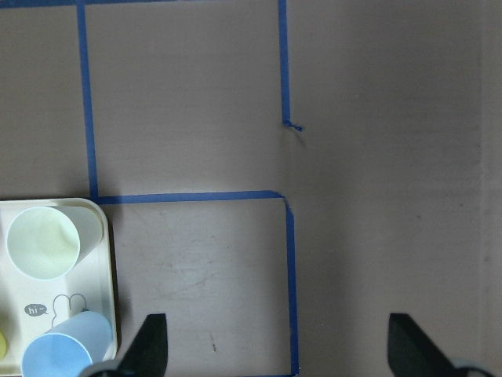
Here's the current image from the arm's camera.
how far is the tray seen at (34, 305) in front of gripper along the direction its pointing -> Approximately 289 mm.
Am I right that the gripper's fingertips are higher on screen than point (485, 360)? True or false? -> True.
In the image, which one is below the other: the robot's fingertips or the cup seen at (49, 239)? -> In the image, the robot's fingertips are below the cup seen at (49, 239).
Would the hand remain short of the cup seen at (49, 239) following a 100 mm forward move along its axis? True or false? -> true
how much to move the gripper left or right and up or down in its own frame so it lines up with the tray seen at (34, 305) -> Move the gripper 295 mm left and 124 mm down.
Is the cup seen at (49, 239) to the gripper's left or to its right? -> Left, I think.
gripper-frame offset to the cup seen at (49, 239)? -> The TCP reaches the cup seen at (49, 239) after a tool-frame translation of 268 mm left, 37 mm down and 288 mm forward.
